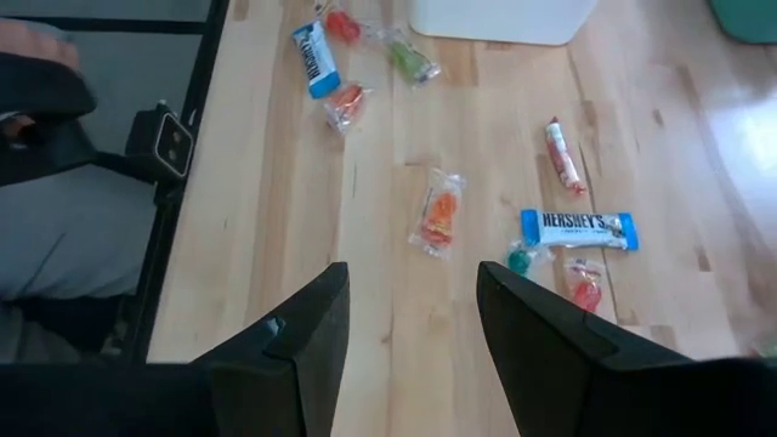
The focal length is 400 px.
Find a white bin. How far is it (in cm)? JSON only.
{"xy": [532, 22], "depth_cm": 38.8}
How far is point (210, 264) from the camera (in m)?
0.325
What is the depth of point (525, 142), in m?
0.371
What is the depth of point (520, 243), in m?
0.331
